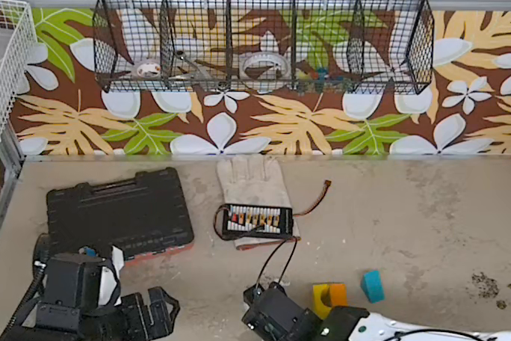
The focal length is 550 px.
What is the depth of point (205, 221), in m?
1.11
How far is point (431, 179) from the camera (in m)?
1.20
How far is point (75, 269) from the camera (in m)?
0.61
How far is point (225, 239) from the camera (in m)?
1.07
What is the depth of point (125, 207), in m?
1.08
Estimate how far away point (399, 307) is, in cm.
99.9
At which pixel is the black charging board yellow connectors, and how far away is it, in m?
(245, 220), 1.078 m
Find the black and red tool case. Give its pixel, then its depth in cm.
(146, 214), 107.1 cm
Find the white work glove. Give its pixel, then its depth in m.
(243, 179), 1.168 m
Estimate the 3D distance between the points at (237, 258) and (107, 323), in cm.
41.3
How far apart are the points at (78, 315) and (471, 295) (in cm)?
72.6
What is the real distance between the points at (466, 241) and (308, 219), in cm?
31.5
